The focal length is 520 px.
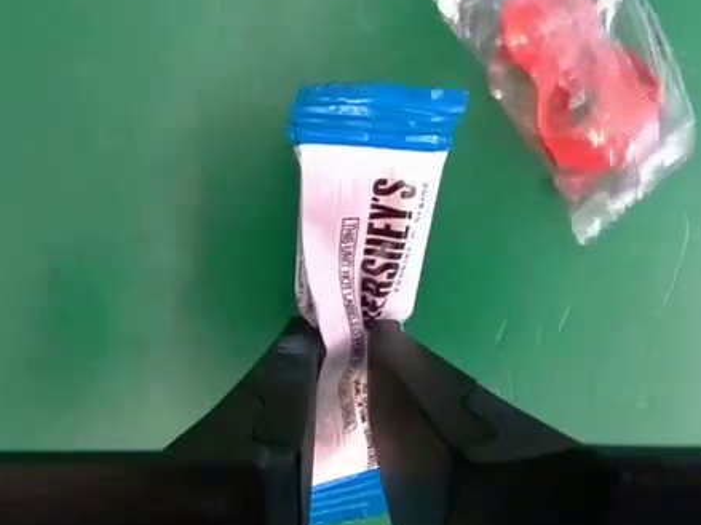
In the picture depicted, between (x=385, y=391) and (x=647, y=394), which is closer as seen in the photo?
(x=385, y=391)

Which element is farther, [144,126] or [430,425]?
[144,126]

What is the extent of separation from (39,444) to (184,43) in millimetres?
94

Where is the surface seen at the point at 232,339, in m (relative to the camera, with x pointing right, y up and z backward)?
(-0.027, -0.017, -0.115)

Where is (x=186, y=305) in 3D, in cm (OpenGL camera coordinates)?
(-3.6, -1.0, -11.2)

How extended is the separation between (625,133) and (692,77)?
0.066ft

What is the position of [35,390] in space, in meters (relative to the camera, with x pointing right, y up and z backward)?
(-0.070, -0.029, -0.110)

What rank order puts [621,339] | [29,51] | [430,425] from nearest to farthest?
1. [430,425]
2. [29,51]
3. [621,339]

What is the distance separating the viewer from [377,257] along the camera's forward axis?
9.5cm

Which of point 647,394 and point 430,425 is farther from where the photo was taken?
point 647,394

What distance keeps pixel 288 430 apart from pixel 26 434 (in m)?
0.084

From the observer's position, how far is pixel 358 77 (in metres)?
0.111

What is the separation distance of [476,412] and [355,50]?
0.255ft

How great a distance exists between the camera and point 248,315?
11.5 centimetres

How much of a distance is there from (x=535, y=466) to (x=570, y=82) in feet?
0.312

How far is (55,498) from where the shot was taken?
32mm

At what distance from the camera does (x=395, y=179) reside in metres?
0.092

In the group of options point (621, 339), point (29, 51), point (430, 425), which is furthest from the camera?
point (621, 339)

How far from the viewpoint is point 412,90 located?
9.1cm

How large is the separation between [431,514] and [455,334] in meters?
0.056

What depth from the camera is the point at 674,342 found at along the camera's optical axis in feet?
0.433

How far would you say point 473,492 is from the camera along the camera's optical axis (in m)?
0.060

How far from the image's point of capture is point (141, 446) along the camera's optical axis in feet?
0.378
